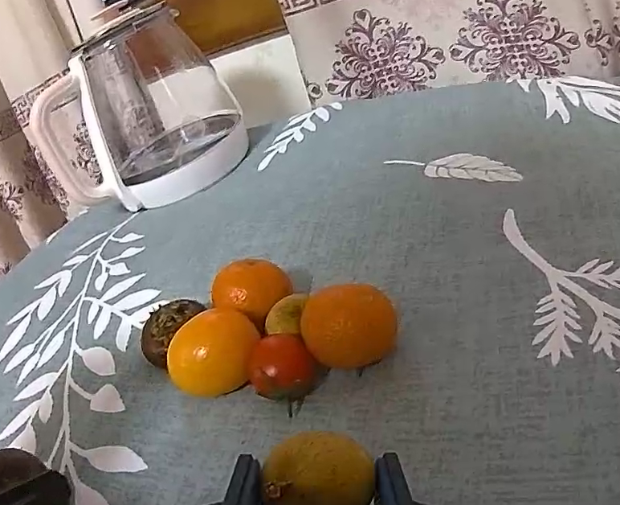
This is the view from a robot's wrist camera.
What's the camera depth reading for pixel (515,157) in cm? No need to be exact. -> 32
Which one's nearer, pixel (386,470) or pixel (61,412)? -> pixel (386,470)
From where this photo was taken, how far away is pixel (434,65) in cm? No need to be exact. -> 54
